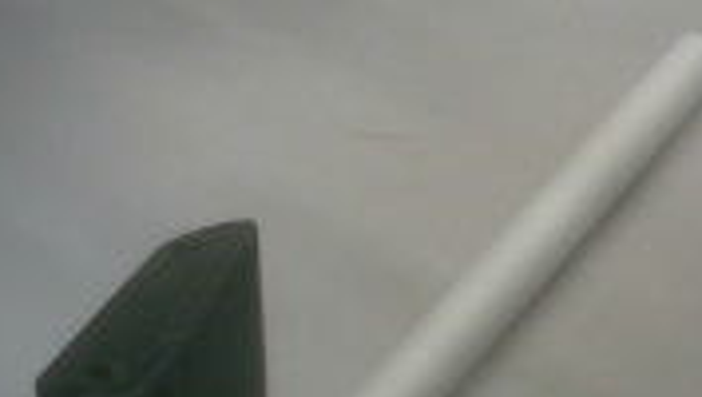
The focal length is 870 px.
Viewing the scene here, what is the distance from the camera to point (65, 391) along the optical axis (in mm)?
69

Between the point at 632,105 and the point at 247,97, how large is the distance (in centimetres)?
8.9

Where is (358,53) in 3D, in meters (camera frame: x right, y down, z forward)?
(0.003, -0.035, 0.210)

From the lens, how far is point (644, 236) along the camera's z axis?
16.4cm

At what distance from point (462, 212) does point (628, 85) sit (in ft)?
0.16

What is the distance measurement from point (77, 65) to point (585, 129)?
4.99 inches

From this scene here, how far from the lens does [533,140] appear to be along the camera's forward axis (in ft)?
0.60

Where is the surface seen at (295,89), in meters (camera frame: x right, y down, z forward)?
(-0.012, -0.026, 0.206)

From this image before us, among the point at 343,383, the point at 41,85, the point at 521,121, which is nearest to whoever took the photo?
the point at 343,383

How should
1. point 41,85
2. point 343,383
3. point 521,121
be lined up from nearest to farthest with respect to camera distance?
point 343,383
point 521,121
point 41,85

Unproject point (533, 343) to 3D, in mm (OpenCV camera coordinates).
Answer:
(34, 26, 155)

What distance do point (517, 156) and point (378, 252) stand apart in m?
0.04

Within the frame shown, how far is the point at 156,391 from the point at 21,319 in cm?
12.1

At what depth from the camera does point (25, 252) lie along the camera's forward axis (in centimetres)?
19.0

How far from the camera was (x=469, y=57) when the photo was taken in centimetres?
20.3

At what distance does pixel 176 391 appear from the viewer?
7.4 centimetres

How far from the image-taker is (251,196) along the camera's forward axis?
18.9 centimetres

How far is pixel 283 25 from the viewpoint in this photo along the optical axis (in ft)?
0.72

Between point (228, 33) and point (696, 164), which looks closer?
point (696, 164)

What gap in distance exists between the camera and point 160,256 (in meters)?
0.09

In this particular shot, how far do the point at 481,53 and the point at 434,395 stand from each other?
90 millimetres

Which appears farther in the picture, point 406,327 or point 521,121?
point 521,121

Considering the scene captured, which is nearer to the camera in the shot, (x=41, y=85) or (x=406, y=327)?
(x=406, y=327)
